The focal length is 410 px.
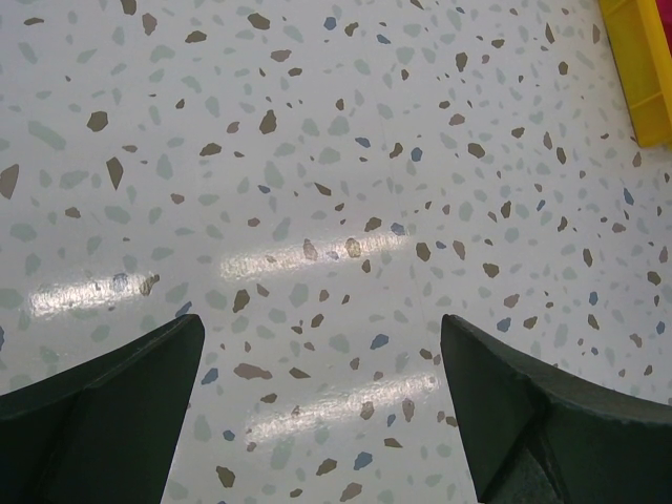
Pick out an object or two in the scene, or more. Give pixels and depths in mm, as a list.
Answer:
- bare table (315, 189): 377 mm

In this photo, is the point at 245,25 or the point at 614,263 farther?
the point at 614,263

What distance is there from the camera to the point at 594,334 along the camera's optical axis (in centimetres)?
44.0

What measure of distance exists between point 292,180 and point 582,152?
34.5 centimetres

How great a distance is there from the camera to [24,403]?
7.2cm

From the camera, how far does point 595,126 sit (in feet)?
1.592

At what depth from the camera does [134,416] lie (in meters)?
0.099

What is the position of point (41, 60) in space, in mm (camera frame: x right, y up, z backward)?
(-244, 158, -328)

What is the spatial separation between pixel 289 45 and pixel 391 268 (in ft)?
0.769

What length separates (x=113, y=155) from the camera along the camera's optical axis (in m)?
0.333

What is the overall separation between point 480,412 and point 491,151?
384mm

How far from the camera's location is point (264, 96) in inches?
14.81

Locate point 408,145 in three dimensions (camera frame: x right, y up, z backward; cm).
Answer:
(6.6, 11.0, -41.0)

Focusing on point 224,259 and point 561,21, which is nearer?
point 224,259

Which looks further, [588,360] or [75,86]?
[588,360]

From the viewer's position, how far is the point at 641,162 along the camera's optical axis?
0.497 meters

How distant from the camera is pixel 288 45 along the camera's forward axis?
390 millimetres

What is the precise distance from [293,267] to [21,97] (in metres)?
0.254
